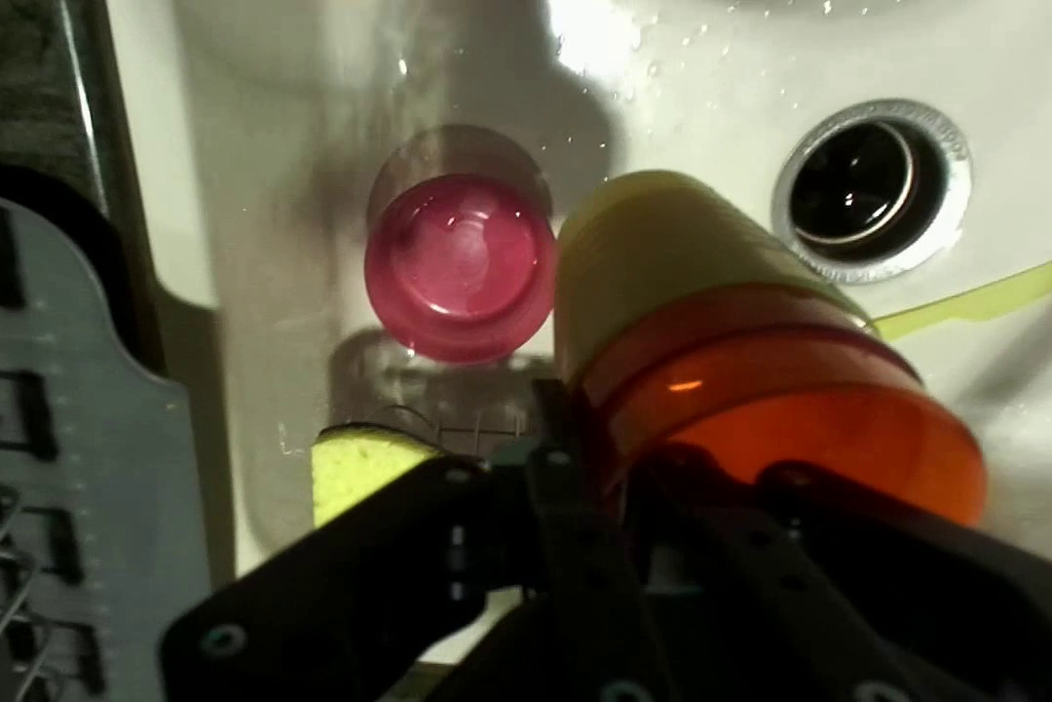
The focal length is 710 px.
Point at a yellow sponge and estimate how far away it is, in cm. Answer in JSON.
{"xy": [365, 454], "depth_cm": 35.2}
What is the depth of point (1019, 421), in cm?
47.1
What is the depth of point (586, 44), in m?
0.420
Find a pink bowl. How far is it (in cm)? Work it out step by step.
Pixel: (461, 242)
Edges: (459, 175), (459, 363)
Apparent size = 363 − 175 = 188 px
Real size ≈ 11.9 cm
Depth = focal length × real size ÷ apparent size = 710 × 11.9 ÷ 188 = 44.9 cm
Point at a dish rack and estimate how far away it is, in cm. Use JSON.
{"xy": [41, 451], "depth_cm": 27.7}
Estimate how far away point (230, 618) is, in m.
0.087
